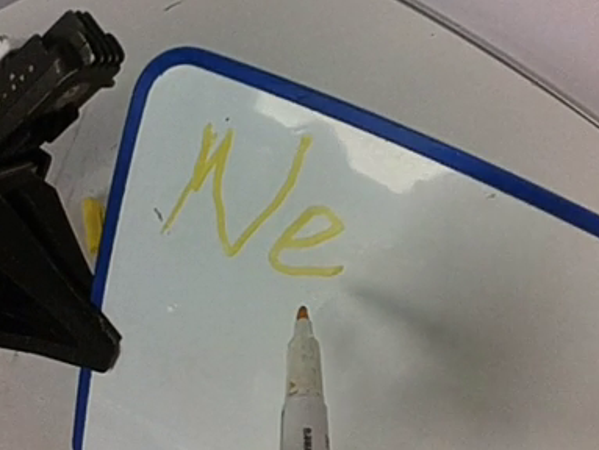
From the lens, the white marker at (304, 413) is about 0.101 metres away.
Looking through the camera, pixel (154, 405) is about 0.204 metres away.
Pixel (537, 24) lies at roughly 0.481 metres from the camera.
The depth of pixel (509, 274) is 0.146 metres.
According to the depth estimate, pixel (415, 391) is 0.165 metres from the camera.
